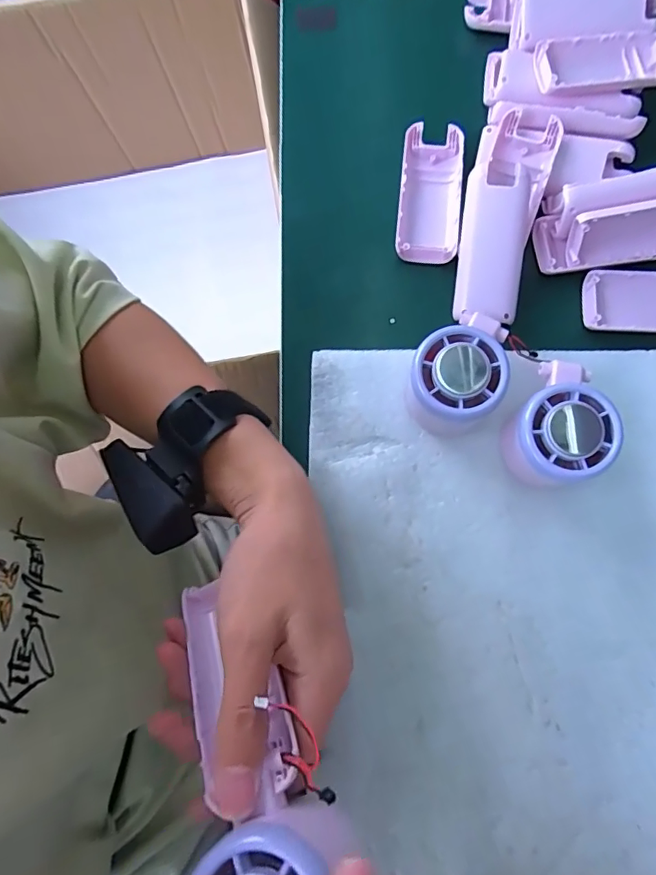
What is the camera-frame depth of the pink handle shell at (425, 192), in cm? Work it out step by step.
Edges: (422, 122), (411, 263)
Real size parallel to the image plane ≈ 10.4 cm
Size in pixels = √((422 - 411)² + (263 - 122)²) = 141 px
Focal length ≈ 500 px
Depth = focal length × real size / size in pixels = 500 × 10.4 / 141 = 36.9 cm
